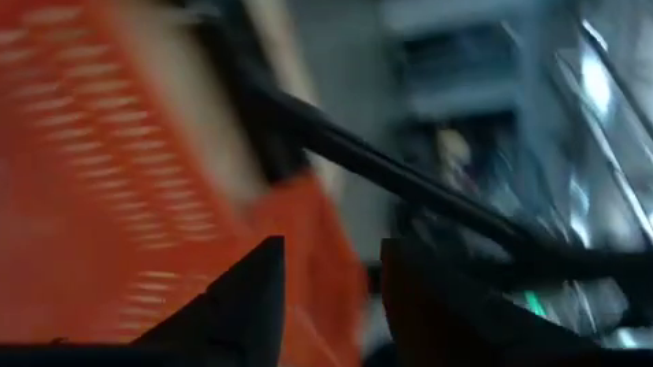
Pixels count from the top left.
<question>As seen in the photo, which lies farther from the camera: the surface at <319, 248> or the surface at <592, 96>? Format: JSON</question>
<answer>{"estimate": "surface at <592, 96>"}</answer>
<question>As seen in the photo, which lies farther from the camera: the surface at <0, 262> or the surface at <199, 114>? Format: JSON</question>
<answer>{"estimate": "surface at <199, 114>"}</answer>
<question>As seen in the photo, which lies farther from the camera: the surface at <164, 23> or the surface at <527, 76>? Format: JSON</question>
<answer>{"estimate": "surface at <527, 76>"}</answer>
<question>What's the camera's distance to the surface at <630, 177> (centimeters)? Format: JSON</question>
<answer>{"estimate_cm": 307}</answer>
<question>How far off is the surface at <630, 177> from the surface at <592, 96> (centimeters)? Format: JSON</question>
<answer>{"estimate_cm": 62}</answer>
